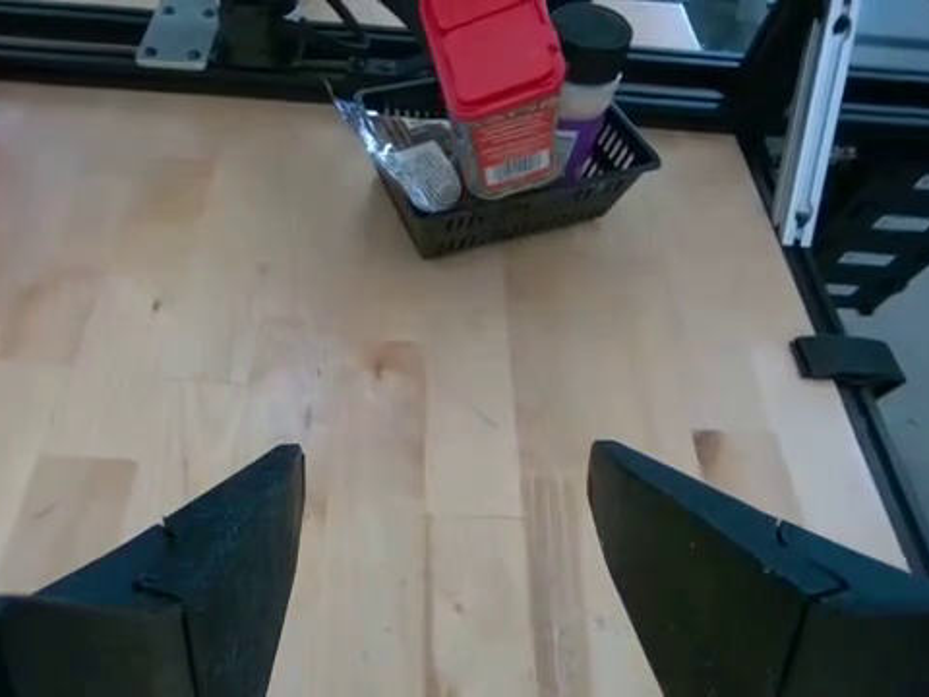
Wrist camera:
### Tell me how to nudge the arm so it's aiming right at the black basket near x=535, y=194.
Move 7.4 centimetres to the right and 2.0 centimetres up to align with the black basket near x=535, y=194.

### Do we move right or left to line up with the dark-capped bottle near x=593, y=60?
Should be right.

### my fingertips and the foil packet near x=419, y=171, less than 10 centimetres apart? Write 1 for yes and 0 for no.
0

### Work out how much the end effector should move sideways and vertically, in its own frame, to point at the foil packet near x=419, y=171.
The alignment correction needed for the foil packet near x=419, y=171 in gripper coordinates is 0.8 centimetres to the right and 3.3 centimetres up.

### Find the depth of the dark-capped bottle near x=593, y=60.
It's 31.2 centimetres away.

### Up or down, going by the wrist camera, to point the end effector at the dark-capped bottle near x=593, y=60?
The answer is up.

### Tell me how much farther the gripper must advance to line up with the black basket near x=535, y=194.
That'd be 26.9 centimetres.

